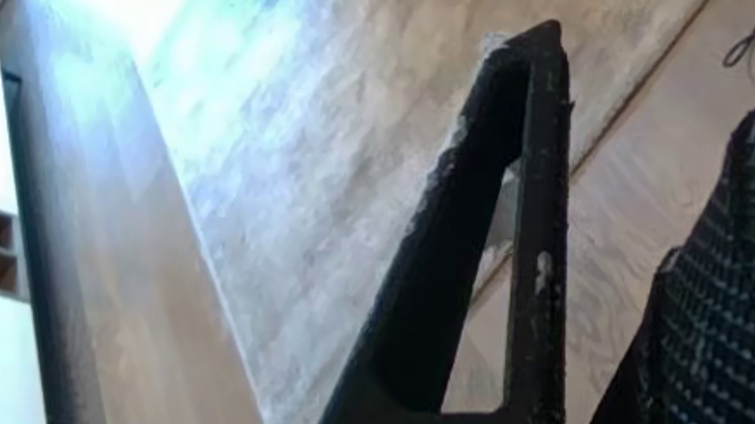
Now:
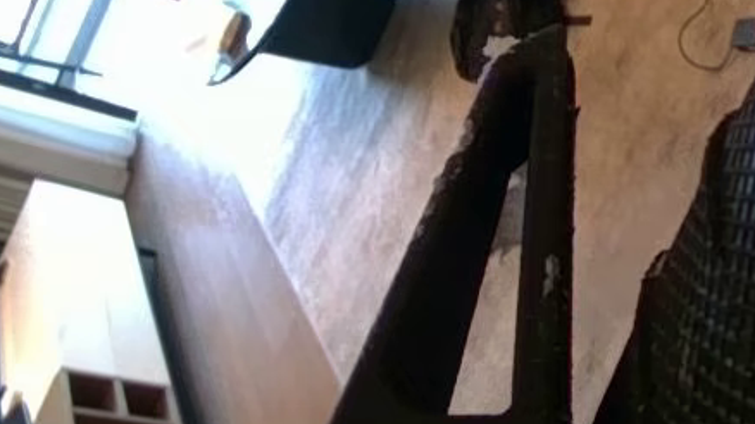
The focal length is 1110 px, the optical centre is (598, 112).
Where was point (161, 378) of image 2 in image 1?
[9, 206]
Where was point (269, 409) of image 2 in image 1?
[120, 254]
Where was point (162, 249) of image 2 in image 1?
[29, 76]
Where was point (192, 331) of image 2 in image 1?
[48, 164]
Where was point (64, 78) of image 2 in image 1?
out of view
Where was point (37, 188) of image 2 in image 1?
out of view
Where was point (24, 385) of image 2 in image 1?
out of view
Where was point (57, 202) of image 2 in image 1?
out of view
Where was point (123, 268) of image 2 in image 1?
out of view
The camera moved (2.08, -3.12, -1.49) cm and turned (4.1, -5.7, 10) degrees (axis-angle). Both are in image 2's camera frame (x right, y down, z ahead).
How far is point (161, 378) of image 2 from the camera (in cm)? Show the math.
Same point in image 1: (9, 206)
Lens distortion: small
Corrected for the turn = (9, 206) rotated by (-4.1, 5.7, -10) degrees = (168, 369)
Shift in y = 369 - 378 = -9 px, too small to triangulate
Depth ≈ 317.4 cm
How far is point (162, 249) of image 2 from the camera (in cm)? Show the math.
Same point in image 1: (29, 76)
Lens distortion: small
Corrected for the turn = (29, 76) rotated by (-4.1, 5.7, -10) degrees = (169, 241)
Shift in y = 241 - 249 = -8 px, too small to triangulate
Depth ≈ 389.6 cm
